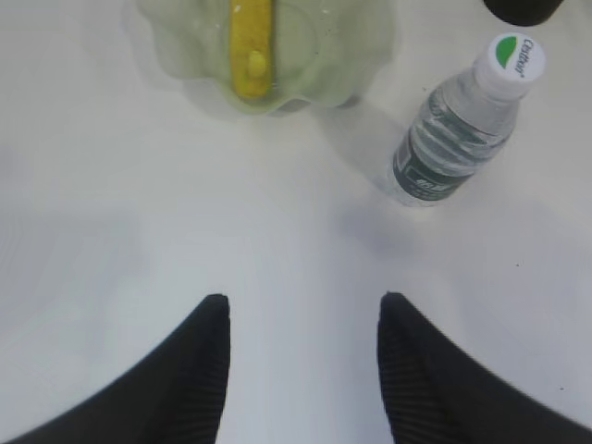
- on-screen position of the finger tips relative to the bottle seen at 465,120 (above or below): below
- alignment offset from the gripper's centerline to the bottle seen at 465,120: right by 99 millimeters, up by 22 millimeters
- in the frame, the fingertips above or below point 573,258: below
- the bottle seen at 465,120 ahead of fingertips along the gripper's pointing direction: 177 millimeters
